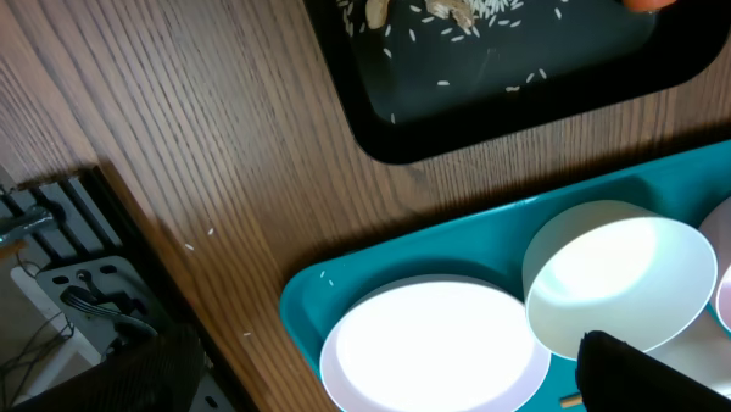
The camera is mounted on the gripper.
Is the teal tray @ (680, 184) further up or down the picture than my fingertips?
Up
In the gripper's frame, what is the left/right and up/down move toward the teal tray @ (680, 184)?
Right by 7.8 in, down by 1.3 in
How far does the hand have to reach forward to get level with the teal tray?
6.9 in
